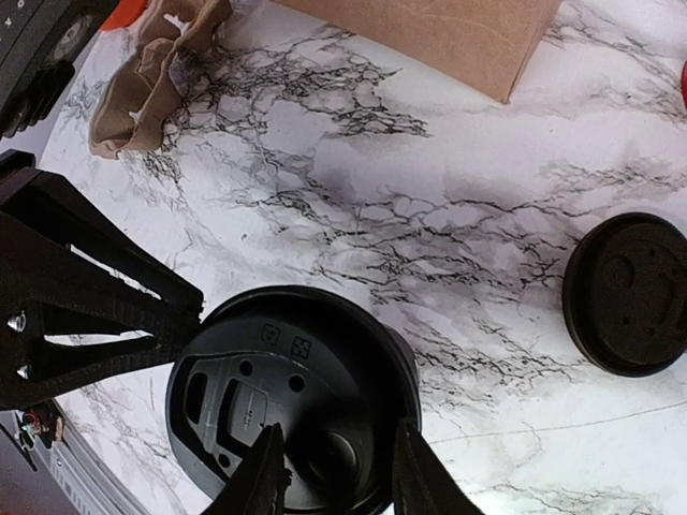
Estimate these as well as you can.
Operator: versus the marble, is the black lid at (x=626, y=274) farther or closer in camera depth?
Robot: Closer
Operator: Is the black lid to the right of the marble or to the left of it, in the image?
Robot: Right
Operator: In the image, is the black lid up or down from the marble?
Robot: Down
